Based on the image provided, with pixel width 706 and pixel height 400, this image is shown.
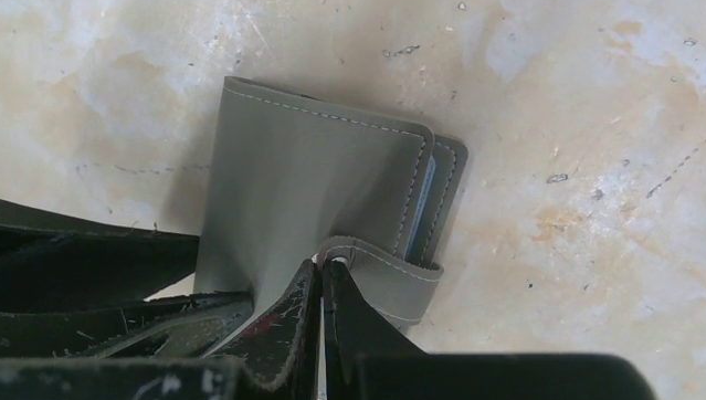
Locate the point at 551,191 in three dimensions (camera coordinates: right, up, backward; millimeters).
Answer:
(62, 3, -150)

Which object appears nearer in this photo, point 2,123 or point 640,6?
point 640,6

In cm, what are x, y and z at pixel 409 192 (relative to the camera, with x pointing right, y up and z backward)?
(1.8, 0.2, -15.3)

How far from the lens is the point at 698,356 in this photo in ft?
0.500

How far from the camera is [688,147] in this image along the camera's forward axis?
138mm

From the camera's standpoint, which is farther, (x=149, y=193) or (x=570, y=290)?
(x=149, y=193)

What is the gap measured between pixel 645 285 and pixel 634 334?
0.017m

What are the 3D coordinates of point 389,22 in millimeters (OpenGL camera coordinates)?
(11, 55, -149)

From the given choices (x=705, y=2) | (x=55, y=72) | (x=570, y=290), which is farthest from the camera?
(x=55, y=72)

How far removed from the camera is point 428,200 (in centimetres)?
15.6

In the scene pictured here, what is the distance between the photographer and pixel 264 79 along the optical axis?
16.3 centimetres

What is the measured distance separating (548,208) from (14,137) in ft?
0.689

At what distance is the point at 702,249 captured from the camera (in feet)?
0.473

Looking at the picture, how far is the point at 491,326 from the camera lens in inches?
6.55

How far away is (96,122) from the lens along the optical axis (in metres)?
0.183

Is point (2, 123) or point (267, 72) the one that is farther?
point (2, 123)

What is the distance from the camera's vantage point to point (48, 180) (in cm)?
19.6

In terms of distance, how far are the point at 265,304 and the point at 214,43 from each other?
0.305 feet

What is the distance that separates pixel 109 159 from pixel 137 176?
0.013 metres

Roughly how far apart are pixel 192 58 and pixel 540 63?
0.115 m

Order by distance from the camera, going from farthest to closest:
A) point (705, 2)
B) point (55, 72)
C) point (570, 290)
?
point (55, 72) > point (570, 290) > point (705, 2)

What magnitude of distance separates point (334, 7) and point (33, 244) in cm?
11.2

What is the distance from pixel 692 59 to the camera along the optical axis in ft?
0.435
